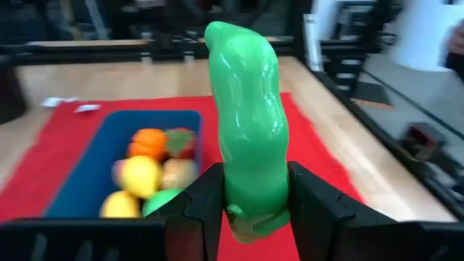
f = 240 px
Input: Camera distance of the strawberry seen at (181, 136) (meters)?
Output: 0.281 m or so.
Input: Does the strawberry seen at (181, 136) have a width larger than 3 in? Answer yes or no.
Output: No.
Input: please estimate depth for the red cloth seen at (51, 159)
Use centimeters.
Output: Estimated at 32.6 cm.
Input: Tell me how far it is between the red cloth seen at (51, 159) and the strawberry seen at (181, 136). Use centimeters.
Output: The distance is about 20.2 cm.
